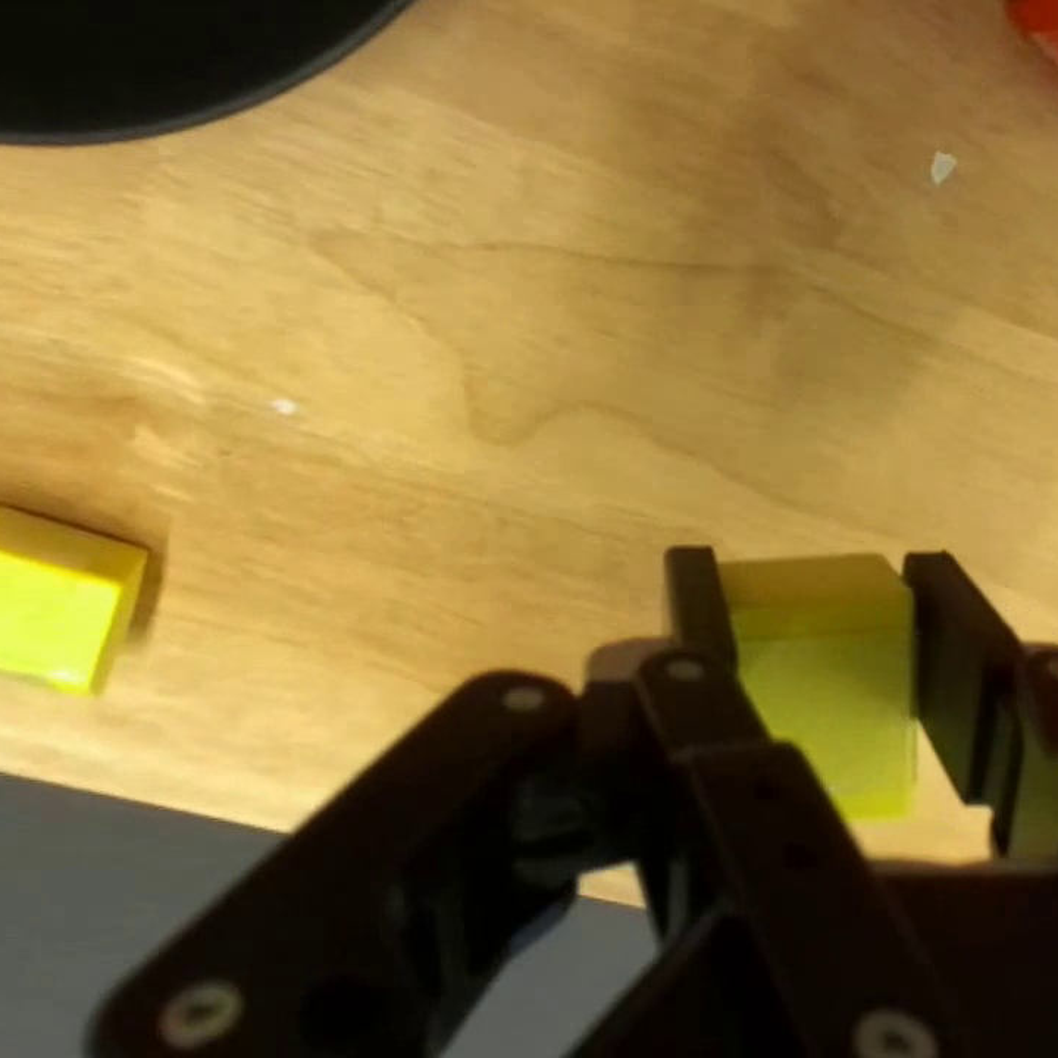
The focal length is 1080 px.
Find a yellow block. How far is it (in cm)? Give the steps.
Location: (24, 589)
Edge pixels: (2, 671), (42, 519)
Size in pixels = √((42 - 2)² + (671 - 519)²) = 157 px
Actual size ≈ 3.8 cm
Distance = focal length · actual size / size in pixels = 1080 · 3.8 / 157 = 26.1 cm
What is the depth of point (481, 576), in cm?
28.2
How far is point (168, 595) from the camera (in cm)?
28.1
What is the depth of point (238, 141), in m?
0.219
